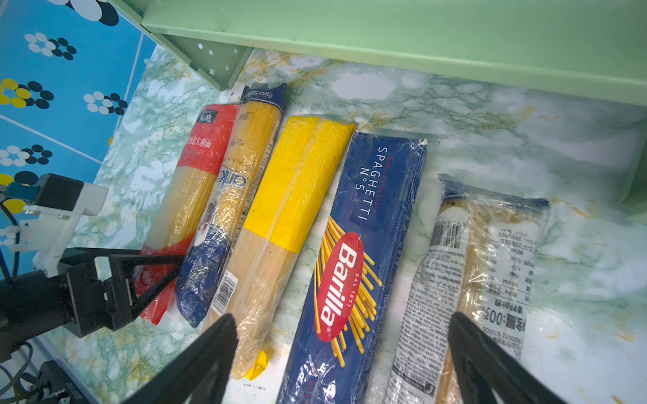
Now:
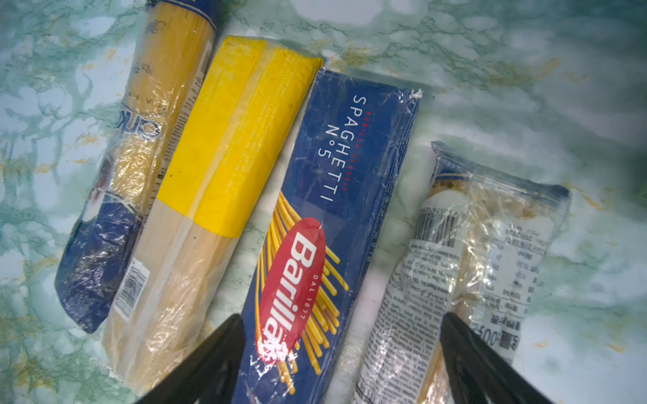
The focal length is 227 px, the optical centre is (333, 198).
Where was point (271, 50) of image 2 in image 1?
[321, 123]
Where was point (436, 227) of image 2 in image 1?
[445, 234]
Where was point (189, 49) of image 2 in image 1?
[265, 128]
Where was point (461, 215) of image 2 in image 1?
[463, 224]
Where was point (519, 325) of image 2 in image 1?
[522, 309]
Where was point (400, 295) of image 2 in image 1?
[422, 287]
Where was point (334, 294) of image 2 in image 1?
[371, 288]
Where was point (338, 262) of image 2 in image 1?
[373, 264]
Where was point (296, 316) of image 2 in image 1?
[343, 305]
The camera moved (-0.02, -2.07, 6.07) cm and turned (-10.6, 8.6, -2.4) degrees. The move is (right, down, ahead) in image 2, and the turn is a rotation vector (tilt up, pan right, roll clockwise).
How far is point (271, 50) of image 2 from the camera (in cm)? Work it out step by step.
Same point in image 1: (321, 123)
Lens distortion: small, but non-square pixels can throw off triangulation
Depth by eye ≈ 17.8 cm
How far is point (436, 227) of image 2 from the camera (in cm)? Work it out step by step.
Same point in image 1: (445, 234)
Lens distortion: small
Corrected for the turn = (445, 234) rotated by (10.6, -8.6, 2.4) degrees = (403, 194)
Disparity in x = 403 − 436 = -33 px
Pixels from centre = 403 − 333 = 70 px
Depth = (focal length × move right − pixels from centre × move ahead) / disparity = (227 × (-0.02) − 70 × 6.07) / (-33) = (-4.54 − 424.9) / (-33) = -429.44 / (-33) = 13.0 cm
